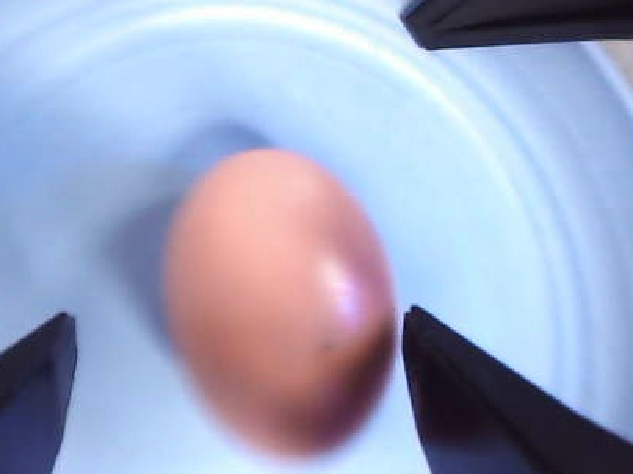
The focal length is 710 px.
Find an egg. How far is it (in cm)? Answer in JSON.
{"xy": [278, 279], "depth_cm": 13.0}
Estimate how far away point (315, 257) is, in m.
0.13
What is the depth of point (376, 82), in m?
0.19
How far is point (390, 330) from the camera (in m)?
0.13
